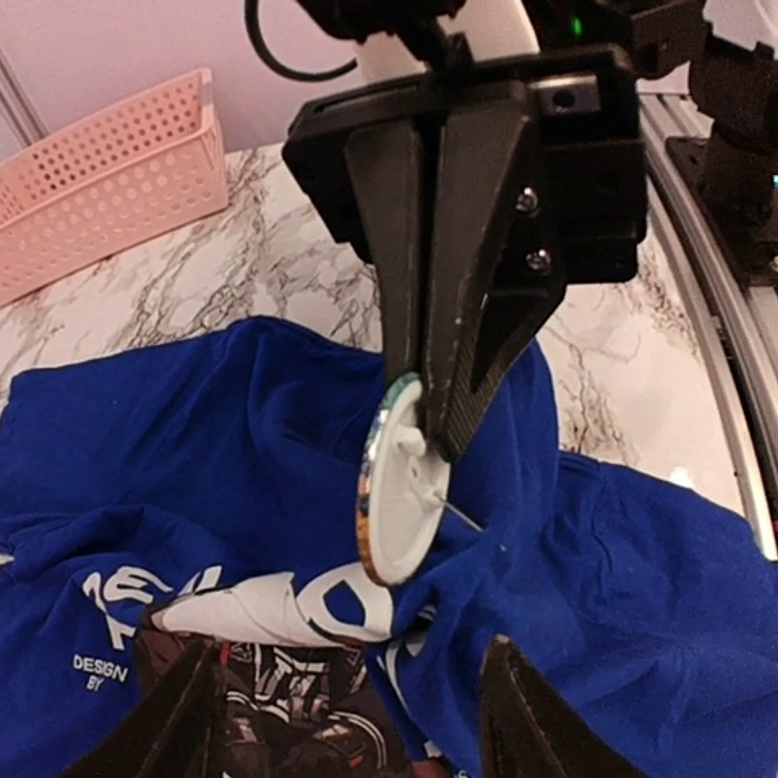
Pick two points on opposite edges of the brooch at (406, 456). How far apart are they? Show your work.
True span ~ 4.1 cm
Endpoints: (391, 586), (417, 374)
Apparent span = sqrt((417 - 391)**2 + (586 - 374)**2) = 214 px
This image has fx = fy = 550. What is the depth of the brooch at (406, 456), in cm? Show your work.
Distance = focal length * true span / apparent span = 550 * 4.1 / 214 = 10.5 cm
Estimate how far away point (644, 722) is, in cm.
14.7
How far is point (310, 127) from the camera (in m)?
0.143
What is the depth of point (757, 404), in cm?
27.1
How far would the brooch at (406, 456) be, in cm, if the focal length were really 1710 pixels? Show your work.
Distance = focal length * true span / apparent span = 1710 * 4.1 / 214 = 32.8 cm
